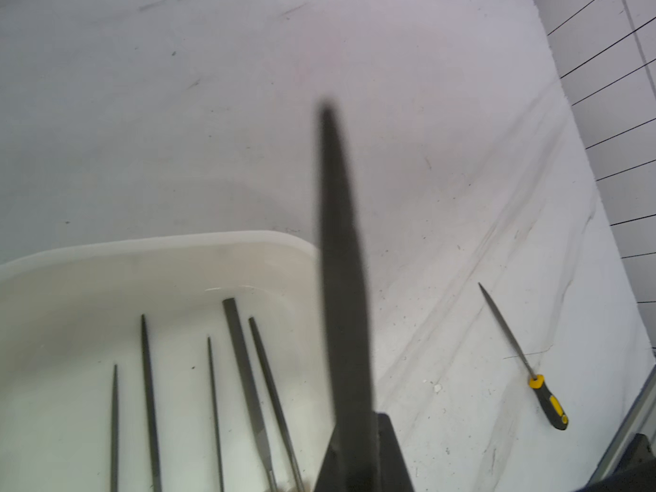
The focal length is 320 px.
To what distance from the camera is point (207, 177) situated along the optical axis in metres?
0.221

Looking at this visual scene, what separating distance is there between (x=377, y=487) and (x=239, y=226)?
0.183m

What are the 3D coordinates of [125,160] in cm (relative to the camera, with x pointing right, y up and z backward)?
(-12.0, 4.8, -20.1)

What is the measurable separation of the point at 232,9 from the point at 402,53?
180 mm

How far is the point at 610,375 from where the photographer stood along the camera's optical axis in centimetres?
43.0

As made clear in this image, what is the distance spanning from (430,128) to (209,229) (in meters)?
0.254

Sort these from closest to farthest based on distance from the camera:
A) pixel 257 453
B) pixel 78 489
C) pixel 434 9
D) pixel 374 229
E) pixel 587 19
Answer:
1. pixel 78 489
2. pixel 257 453
3. pixel 374 229
4. pixel 434 9
5. pixel 587 19

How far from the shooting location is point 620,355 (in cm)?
45.5

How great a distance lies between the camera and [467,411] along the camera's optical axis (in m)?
0.290

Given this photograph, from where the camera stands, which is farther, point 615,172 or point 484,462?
point 615,172

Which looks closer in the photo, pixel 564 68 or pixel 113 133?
pixel 113 133

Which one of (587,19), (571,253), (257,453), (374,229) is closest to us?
(257,453)

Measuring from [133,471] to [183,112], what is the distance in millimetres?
199

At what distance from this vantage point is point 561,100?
530 mm

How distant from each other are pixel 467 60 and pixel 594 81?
0.303 metres

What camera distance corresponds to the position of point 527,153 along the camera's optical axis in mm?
433

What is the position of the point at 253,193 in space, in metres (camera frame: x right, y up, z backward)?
(-0.052, 0.035, -0.234)

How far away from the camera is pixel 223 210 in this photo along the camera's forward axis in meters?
0.222

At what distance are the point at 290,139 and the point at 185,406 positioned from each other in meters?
0.187

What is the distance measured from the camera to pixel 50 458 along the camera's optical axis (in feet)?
0.526

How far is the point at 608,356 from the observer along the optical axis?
43.8 centimetres

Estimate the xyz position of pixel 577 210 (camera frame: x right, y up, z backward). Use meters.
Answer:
(0.398, 0.053, -0.479)

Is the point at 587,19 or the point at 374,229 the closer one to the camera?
the point at 374,229
